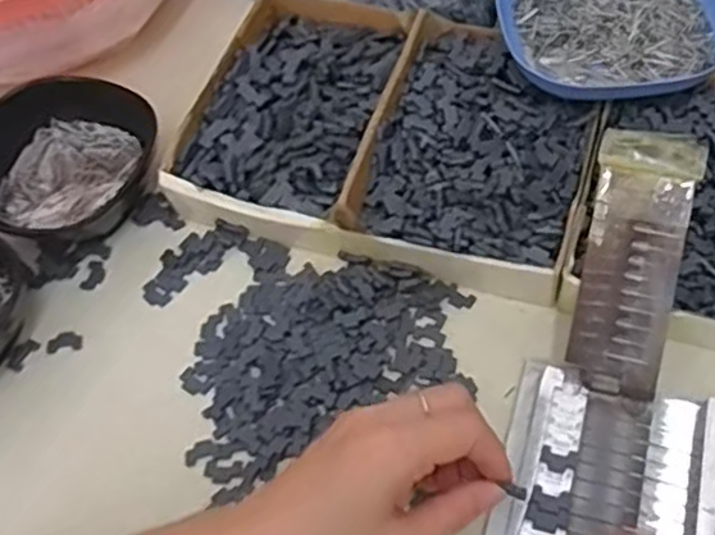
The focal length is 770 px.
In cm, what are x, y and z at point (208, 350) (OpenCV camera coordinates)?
(-7.9, 4.4, 45.8)

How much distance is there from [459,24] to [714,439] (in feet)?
0.97

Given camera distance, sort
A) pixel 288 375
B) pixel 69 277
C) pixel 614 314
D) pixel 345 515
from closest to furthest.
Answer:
pixel 345 515 < pixel 614 314 < pixel 288 375 < pixel 69 277

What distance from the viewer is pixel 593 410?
39.0cm

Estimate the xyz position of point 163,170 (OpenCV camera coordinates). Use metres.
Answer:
(-0.108, -0.057, 0.467)

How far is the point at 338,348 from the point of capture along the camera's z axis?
0.44m

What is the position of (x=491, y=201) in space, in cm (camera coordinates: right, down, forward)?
(7.6, -3.8, 42.7)

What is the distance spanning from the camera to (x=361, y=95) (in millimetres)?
500

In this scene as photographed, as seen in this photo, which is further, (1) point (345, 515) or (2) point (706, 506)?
(2) point (706, 506)

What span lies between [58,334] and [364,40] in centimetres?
25.5

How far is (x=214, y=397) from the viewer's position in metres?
0.44

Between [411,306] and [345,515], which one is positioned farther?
[411,306]

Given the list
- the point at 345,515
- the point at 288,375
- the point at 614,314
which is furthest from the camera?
the point at 288,375

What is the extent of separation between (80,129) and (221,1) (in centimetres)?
15.2

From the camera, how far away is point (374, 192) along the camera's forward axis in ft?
1.45

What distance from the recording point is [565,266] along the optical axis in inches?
15.90

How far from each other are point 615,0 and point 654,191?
15.4 cm

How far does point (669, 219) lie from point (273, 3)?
0.989 feet

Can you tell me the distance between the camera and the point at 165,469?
0.43 metres

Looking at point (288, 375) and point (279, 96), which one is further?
point (279, 96)

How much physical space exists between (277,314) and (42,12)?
22.1 cm

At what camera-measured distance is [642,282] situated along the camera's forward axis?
0.38 metres

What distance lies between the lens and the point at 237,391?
442mm
